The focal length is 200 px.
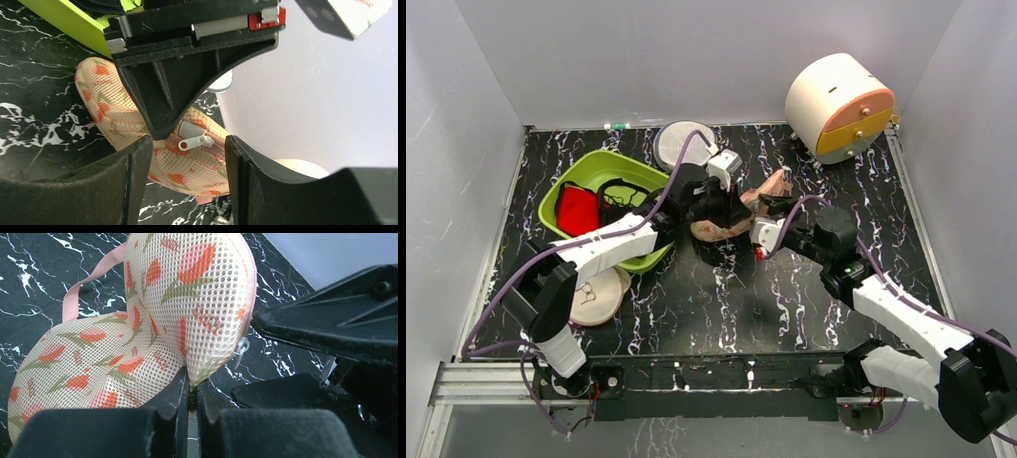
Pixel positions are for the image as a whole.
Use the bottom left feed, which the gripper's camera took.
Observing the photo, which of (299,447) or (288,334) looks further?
(288,334)

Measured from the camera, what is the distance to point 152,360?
14.3cm

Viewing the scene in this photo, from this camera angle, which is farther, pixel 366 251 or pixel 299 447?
pixel 366 251

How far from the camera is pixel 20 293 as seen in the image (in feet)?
0.85

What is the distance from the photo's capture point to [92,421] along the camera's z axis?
32 millimetres

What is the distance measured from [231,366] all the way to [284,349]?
13.8 centimetres

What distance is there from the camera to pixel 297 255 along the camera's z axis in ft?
1.70

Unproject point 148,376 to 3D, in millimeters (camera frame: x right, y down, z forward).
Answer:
(-33, 20, 141)

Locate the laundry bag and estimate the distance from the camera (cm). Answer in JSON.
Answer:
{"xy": [140, 317], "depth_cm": 17.0}

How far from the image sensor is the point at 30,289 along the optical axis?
10.49 inches

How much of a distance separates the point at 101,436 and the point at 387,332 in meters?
0.12

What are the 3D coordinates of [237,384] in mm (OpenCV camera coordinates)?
(73, 64, 354)

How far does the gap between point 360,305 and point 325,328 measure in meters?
0.04

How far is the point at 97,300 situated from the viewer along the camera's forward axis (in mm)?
297

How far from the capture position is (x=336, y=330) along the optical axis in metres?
0.09

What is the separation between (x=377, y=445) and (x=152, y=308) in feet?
0.52

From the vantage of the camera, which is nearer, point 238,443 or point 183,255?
point 238,443

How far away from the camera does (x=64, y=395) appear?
0.16 meters
